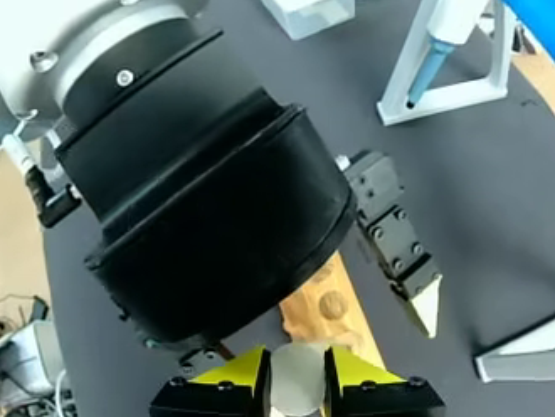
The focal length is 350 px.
From the surface at column 285, row 283, how far is the surface at column 454, row 162? Answer: 13.1 inches.
What's the depth to the surface at column 68, row 2? Answer: 3.1 inches.
how far behind the surface at column 177, row 116, depth-wise, is the surface at column 454, row 162? Answer: 9.3 inches.
Could you tell me how far apart the surface at column 115, row 71 and the surface at column 111, row 2 really are? Answer: 0.9 inches.
Distance of the surface at column 268, row 168 from the lens? Answer: 2.6 inches.
How far does the camera sit from the surface at column 111, row 2? Answer: 3.3 inches.
What is the distance between the camera and the surface at column 115, row 71? Answer: 3.9 inches.
Report the depth value at the surface at column 285, row 283. Answer: 2.7 inches.
